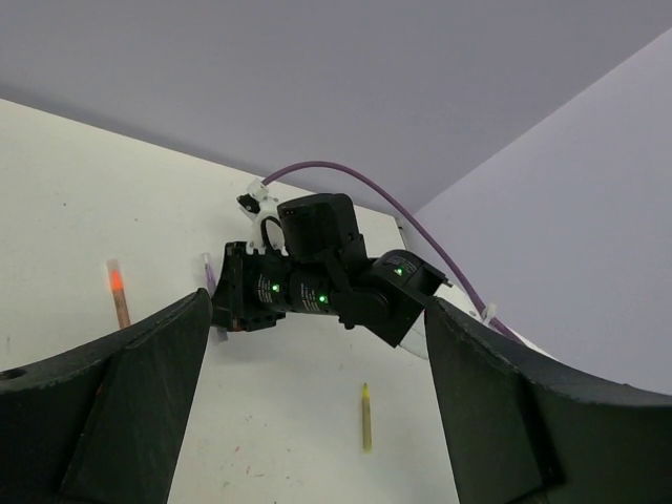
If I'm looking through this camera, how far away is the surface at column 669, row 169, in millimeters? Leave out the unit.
667
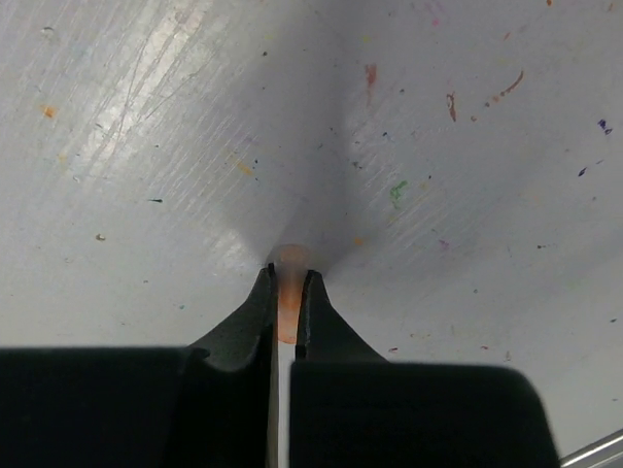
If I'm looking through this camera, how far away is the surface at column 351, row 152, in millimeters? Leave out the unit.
127
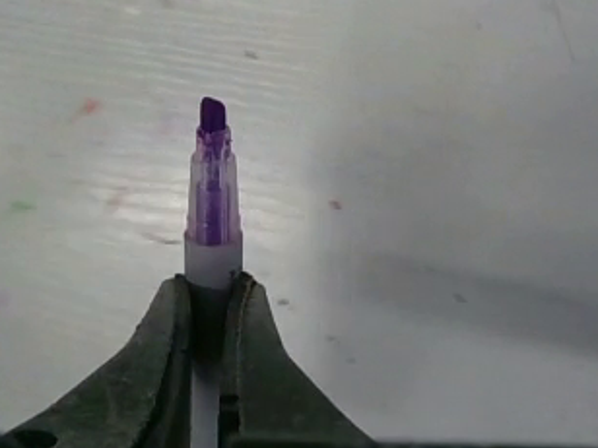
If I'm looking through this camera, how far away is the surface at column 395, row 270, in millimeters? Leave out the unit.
204
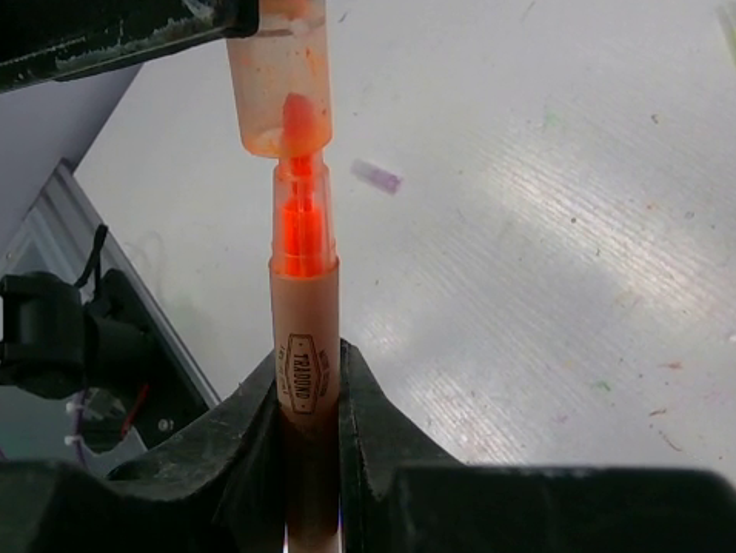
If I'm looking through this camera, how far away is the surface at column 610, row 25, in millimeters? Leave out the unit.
402
